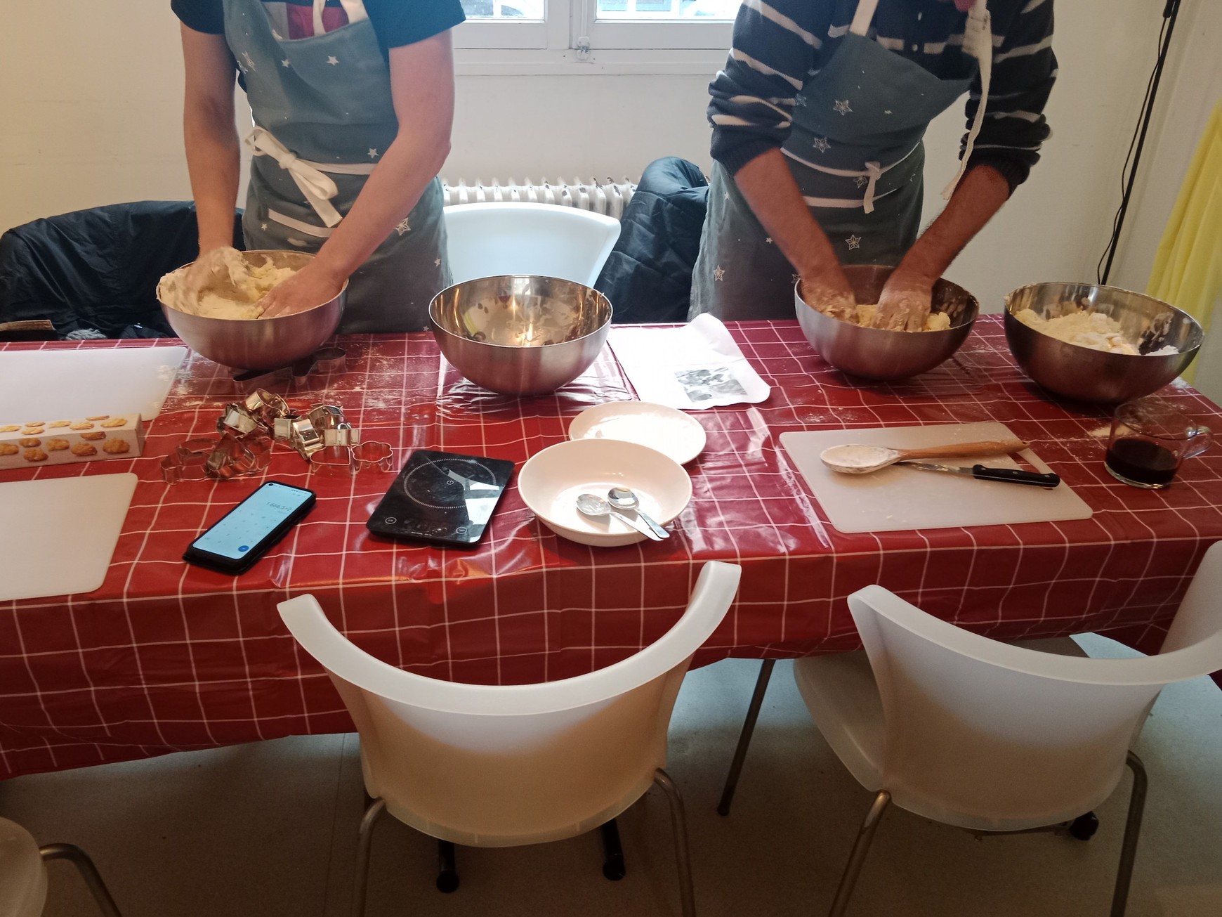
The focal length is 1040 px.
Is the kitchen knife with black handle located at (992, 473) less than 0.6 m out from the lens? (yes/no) No
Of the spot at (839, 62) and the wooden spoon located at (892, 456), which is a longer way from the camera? The spot at (839, 62)
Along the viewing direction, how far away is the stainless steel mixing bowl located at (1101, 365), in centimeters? 141.0 cm
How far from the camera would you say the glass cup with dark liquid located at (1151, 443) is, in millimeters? 1354 mm
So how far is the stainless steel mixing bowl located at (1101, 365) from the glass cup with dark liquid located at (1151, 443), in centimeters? 12.6 cm
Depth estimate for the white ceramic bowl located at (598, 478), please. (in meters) 1.293 m
